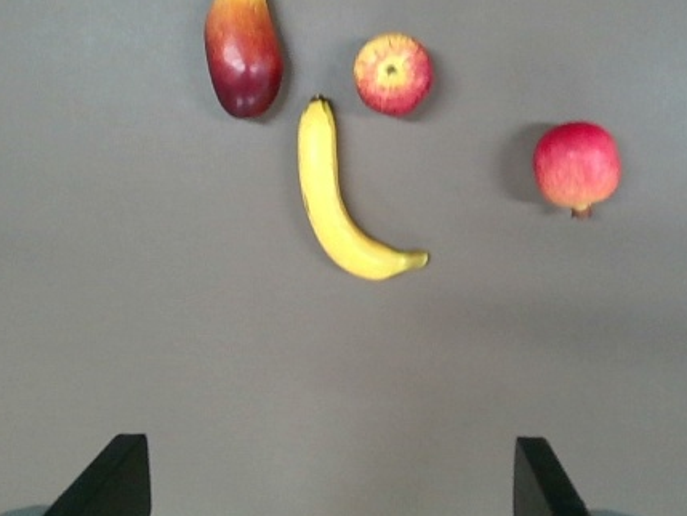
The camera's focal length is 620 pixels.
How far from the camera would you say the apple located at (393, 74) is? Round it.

53 cm

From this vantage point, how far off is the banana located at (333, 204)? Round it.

59 cm

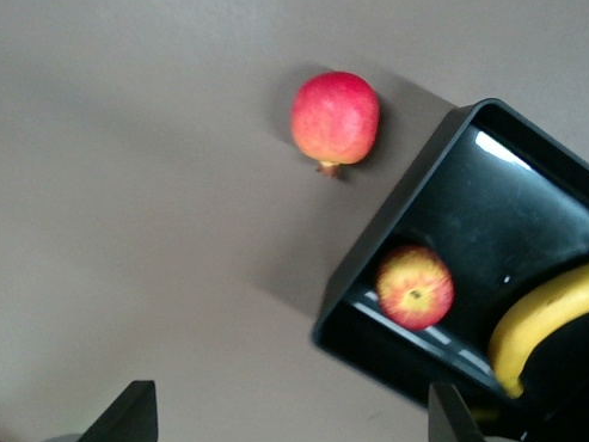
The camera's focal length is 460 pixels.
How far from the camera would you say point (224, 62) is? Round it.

43 cm

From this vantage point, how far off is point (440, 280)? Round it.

40 cm

